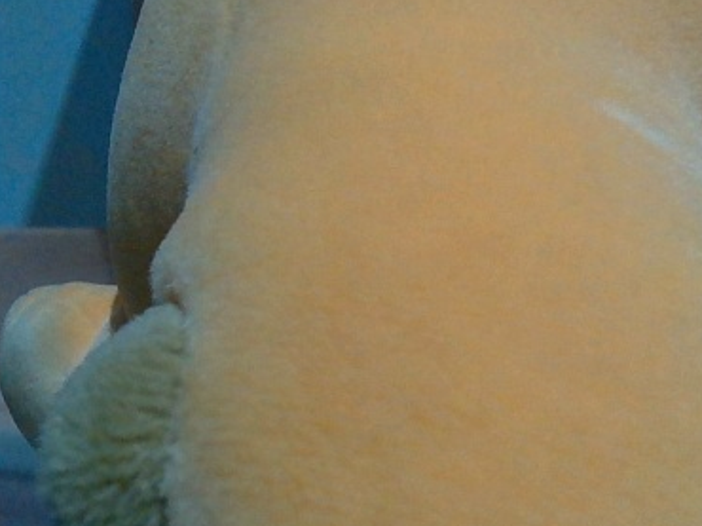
estimated depth of pixel (321,414): 0.06 m
pixel (230,403) observed depth: 0.07 m
measured distance pixel (230,403) to pixel (12,348): 0.12 m
pixel (12,348) compared to pixel (105,511), nearer: pixel (105,511)
estimated depth of pixel (308,511): 0.06 m
depth of pixel (469,399): 0.06 m
